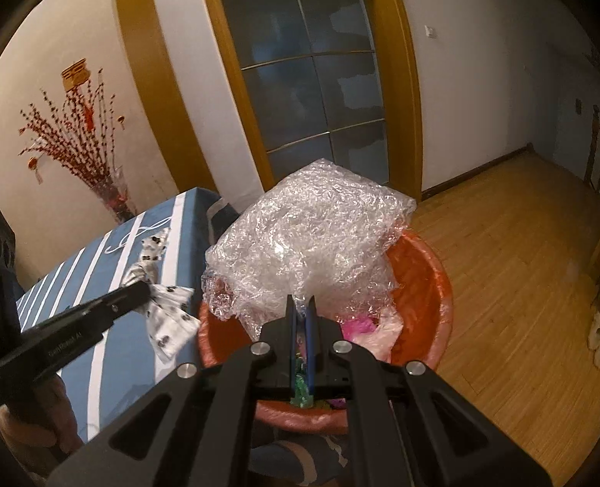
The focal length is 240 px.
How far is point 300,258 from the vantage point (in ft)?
0.409

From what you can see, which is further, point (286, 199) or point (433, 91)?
point (433, 91)

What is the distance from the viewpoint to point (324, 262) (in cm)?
12.2

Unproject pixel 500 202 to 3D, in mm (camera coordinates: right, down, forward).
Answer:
(1593, -329, 1358)

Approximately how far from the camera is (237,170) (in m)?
1.002

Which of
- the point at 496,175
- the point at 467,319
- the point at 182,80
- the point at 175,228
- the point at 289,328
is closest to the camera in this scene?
the point at 289,328

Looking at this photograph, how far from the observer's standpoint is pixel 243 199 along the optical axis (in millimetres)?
1089

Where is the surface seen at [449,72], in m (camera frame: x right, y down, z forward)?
(1.022, -1.171, 1.044)

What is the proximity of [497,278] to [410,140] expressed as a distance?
977 millimetres

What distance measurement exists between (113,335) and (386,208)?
358mm

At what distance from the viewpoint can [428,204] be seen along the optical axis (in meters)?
1.524

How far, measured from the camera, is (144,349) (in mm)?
213

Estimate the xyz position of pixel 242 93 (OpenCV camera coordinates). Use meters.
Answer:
(-0.234, -0.613, 0.805)

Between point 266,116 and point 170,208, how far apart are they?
923mm

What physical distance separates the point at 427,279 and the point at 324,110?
1.333 m

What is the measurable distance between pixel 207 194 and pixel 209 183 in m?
0.416

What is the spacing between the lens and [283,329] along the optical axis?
9.2 cm

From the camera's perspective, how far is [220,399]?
2.06 inches

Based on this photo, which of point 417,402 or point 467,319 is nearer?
point 417,402

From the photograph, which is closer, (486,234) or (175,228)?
(175,228)

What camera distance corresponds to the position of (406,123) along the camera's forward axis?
123.7 cm

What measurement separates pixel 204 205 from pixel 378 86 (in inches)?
55.48

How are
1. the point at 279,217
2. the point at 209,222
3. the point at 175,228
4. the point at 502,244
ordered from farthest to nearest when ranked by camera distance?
the point at 502,244, the point at 209,222, the point at 175,228, the point at 279,217
